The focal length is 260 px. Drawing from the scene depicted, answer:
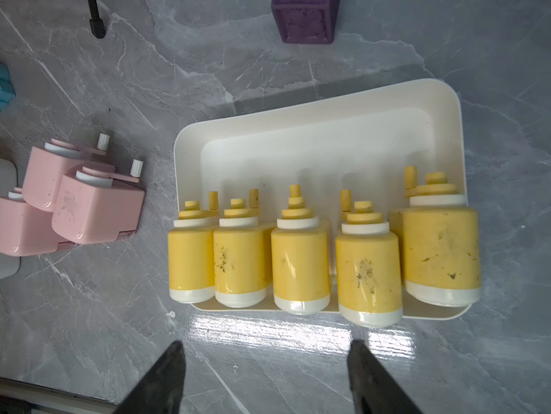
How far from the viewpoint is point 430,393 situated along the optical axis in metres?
0.26

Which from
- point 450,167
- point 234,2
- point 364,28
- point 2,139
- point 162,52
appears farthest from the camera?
point 2,139

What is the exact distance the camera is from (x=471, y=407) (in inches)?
9.81

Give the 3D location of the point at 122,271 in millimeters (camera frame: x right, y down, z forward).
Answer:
(-212, 83, 353)

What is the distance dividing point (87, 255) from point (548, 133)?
0.54 metres

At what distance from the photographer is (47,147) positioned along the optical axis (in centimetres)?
28.6

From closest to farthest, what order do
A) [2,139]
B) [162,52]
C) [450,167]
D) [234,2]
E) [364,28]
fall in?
1. [450,167]
2. [364,28]
3. [234,2]
4. [162,52]
5. [2,139]

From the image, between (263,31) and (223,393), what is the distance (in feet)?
1.32

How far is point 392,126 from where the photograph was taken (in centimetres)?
26.3

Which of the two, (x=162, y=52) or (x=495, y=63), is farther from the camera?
(x=162, y=52)

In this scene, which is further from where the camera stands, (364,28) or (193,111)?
(193,111)

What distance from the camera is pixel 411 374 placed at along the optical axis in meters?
0.26

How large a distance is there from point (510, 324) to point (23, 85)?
0.69m

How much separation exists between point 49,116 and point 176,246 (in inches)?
13.48

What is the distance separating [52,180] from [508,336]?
47.8 cm

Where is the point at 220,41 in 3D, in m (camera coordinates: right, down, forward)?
(-0.067, -0.187, 0.313)

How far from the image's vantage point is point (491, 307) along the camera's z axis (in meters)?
0.24

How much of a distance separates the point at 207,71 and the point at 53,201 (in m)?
0.23

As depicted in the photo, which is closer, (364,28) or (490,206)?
(490,206)

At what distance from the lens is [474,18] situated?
247 millimetres

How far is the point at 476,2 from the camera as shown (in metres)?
0.25

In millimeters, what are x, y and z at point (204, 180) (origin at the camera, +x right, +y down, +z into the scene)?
(-88, -30, 317)

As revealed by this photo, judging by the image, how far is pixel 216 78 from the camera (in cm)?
31.5
